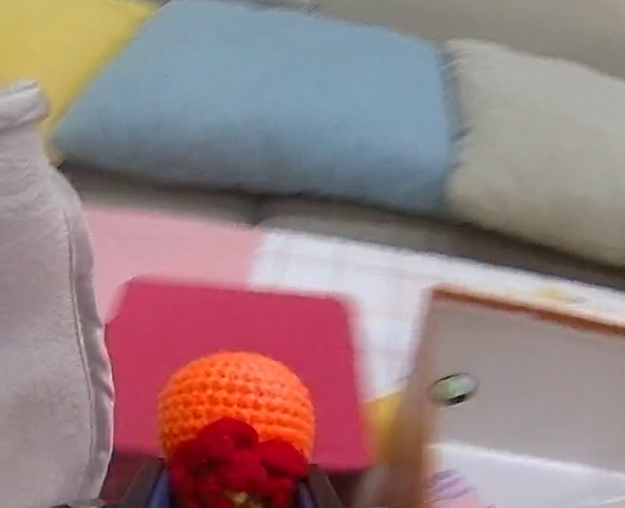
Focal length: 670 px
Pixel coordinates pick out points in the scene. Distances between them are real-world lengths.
Pixel (337, 462) to pixel (367, 40), how far? Write numbers in words.
=> Sixty-seven centimetres
Pixel (100, 230) to pixel (32, 412), how far? Write numbers in words.
=> Forty-six centimetres
Pixel (265, 445) to pixel (558, 28), how far? Write numbers in words.
=> One hundred twenty-seven centimetres
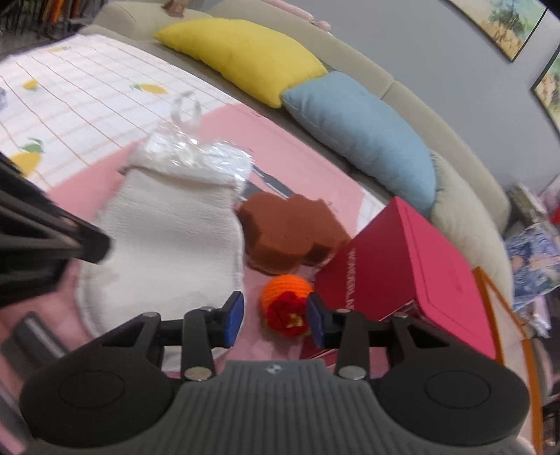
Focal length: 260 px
Pixel (342, 280) to pixel (445, 356), how far? Write numbers in words.
=> Fifteen centimetres
Pixel (331, 34) to pixel (241, 135), how far? Write numbers in words.
=> One hundred fifteen centimetres
Pixel (189, 244) to pixel (156, 335), how far? Write numbers in words.
=> Twelve centimetres
